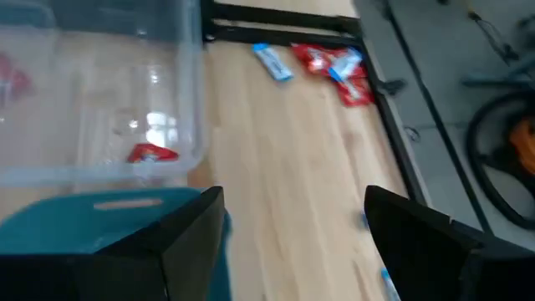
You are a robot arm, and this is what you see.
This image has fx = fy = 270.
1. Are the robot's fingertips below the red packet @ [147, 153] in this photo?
yes
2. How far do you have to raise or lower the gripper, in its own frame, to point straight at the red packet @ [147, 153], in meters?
0.076 meters down
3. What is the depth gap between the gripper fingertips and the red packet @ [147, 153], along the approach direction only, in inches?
9.7 inches
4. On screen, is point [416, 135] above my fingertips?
yes
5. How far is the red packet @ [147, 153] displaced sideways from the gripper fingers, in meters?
0.181 meters left
